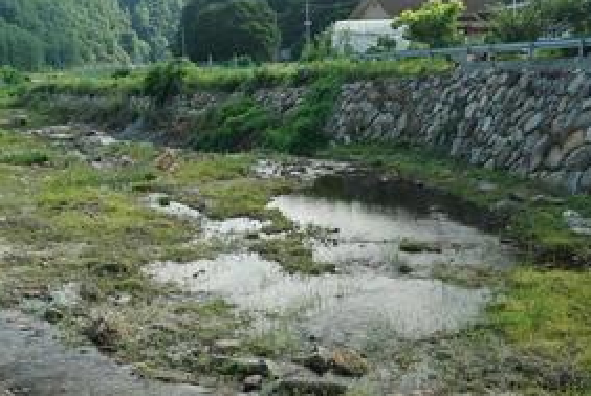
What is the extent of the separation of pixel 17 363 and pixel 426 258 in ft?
25.6

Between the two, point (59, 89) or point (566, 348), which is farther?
point (59, 89)

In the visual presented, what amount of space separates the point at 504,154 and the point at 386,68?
10.0m

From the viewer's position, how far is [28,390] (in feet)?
29.4

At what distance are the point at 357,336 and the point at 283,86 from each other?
28847mm

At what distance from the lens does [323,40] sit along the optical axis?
152 ft

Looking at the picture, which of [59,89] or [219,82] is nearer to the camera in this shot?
[219,82]

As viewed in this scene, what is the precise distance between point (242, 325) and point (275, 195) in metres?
12.0

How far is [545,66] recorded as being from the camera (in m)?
23.9

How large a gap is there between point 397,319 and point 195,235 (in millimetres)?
6602

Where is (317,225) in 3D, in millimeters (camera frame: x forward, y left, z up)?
(18241, -455, -606)

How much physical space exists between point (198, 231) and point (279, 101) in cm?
2094

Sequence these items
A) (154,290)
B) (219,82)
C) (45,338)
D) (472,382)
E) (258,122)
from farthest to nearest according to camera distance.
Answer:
1. (219,82)
2. (258,122)
3. (154,290)
4. (45,338)
5. (472,382)

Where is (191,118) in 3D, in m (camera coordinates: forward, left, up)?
(41.21, 5.33, 4.06)

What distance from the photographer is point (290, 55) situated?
76002mm

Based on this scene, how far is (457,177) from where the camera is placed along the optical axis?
23.8 metres

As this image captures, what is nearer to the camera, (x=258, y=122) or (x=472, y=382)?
(x=472, y=382)

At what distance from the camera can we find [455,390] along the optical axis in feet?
28.7

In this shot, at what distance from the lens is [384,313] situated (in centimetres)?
1169

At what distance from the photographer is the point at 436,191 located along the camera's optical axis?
2271 cm

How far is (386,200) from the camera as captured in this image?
864 inches

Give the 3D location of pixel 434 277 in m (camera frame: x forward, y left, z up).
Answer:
(13.61, -2.23, -1.30)

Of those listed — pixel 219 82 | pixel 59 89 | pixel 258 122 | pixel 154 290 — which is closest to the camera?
pixel 154 290
